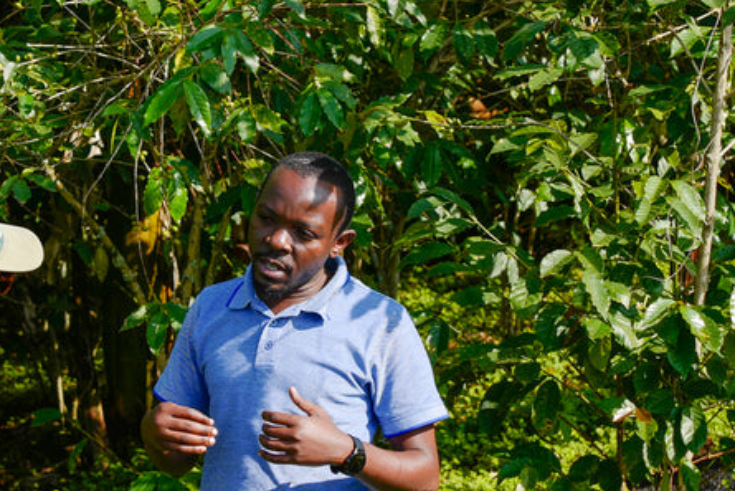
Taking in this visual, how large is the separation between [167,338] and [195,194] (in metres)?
0.46

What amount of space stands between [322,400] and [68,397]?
4.18 meters

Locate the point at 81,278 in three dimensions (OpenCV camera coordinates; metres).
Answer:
(-1.27, 0.15, 6.22)

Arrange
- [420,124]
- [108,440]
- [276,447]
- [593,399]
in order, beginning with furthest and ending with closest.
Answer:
[108,440]
[420,124]
[593,399]
[276,447]

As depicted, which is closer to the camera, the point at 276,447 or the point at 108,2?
the point at 276,447

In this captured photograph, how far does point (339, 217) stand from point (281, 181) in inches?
5.6

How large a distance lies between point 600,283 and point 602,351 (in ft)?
0.68

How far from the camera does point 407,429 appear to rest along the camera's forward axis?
2.87 m

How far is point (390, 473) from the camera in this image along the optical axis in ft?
8.98

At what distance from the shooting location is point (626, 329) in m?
2.89

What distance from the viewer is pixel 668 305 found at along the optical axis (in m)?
2.84

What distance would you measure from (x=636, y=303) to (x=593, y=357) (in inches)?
5.8

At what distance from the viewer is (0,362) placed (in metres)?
7.78

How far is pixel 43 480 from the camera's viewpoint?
646 cm

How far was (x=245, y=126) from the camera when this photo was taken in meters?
3.15

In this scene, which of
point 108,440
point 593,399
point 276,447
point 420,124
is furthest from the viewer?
point 108,440

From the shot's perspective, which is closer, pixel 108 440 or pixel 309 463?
pixel 309 463

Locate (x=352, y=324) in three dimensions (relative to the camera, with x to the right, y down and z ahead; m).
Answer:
(-0.03, 0.16, 2.88)

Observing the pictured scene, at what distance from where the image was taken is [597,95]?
149 inches

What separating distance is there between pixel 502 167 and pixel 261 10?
170cm

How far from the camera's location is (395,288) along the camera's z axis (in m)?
4.71

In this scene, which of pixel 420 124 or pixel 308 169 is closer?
pixel 308 169

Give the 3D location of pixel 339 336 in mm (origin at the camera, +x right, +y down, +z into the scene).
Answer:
(-58, 182, 2863)
